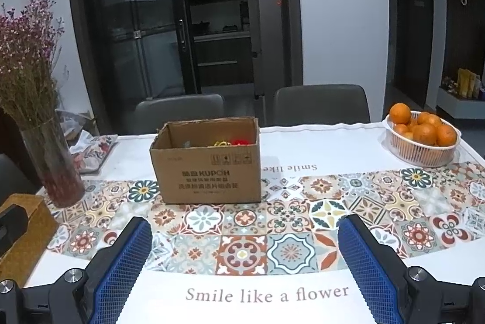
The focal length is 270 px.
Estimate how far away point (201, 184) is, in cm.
57.7
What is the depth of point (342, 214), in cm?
53.6
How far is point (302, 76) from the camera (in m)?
1.645
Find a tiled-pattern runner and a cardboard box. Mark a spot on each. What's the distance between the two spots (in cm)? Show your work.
Tiled-pattern runner: at (417, 211), depth ≈ 50.4 cm
Cardboard box: at (194, 170), depth ≈ 56.0 cm
Difference in the image plane ≈ 50.6 cm
Depth difference = 56.0 - 50.4 = 5.6 cm
Straight-line distance = sqrt(difference in the image plane^2 + depth difference^2) = sqrt(50.6^2 + 5.6^2) = 50.9 cm
